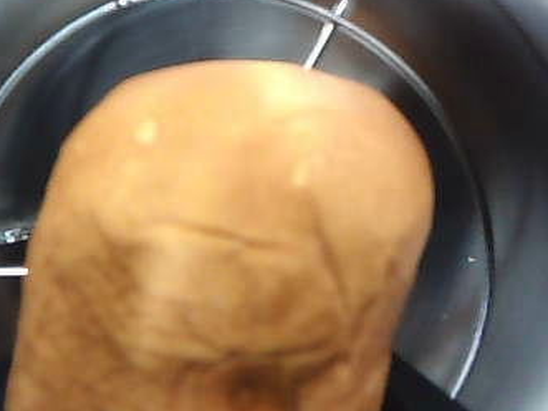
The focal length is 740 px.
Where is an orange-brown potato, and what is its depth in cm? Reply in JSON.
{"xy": [214, 323], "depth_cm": 7.8}
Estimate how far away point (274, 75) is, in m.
0.087
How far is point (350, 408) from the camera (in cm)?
8.2
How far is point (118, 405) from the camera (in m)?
0.081
